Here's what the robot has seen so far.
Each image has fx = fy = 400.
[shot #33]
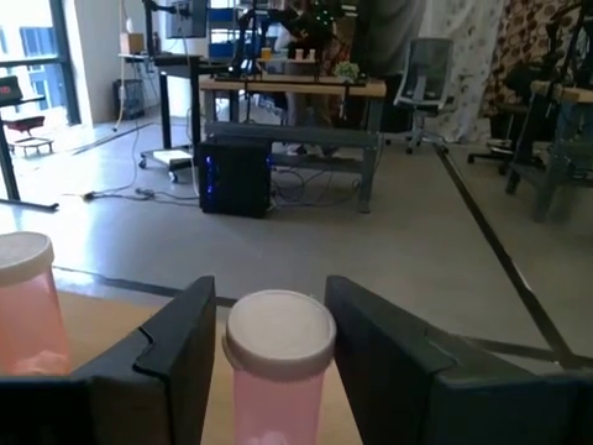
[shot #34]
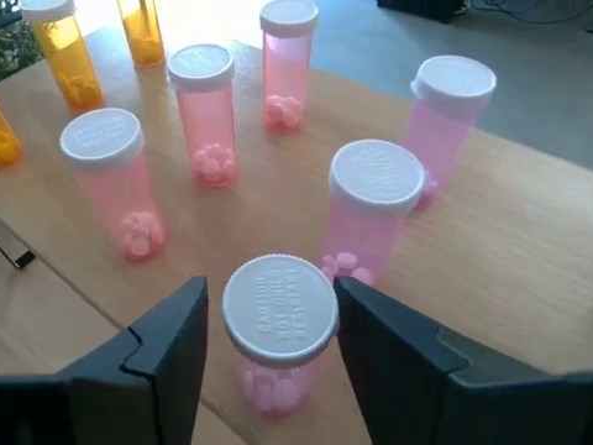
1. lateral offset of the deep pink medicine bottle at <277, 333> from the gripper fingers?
2 mm to the left
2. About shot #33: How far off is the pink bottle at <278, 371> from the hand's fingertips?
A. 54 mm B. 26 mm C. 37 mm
B
